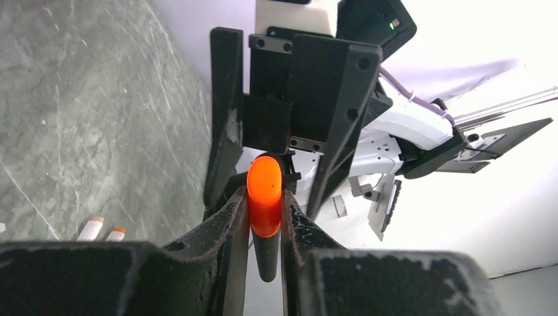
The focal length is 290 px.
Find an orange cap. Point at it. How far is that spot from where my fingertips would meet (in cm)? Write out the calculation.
Where the fingertips would meet: pixel (266, 193), depth ~ 14.9 cm
Orange cap: pixel (264, 181), depth ~ 12.4 cm
Forward = object depth - fingertip depth = 12.4 - 14.9 = -2.5 cm
Right of the fingertips ~ 0.0 cm
Down from the fingertips ~ -0.8 cm
Distance = sqrt(forward**2 + right**2 + down**2) = sqrt((-2.5)**2 + 0.0**2 + (-0.8)**2) = 2.6 cm
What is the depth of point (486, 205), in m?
1.100
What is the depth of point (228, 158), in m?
0.203
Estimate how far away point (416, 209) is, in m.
1.062
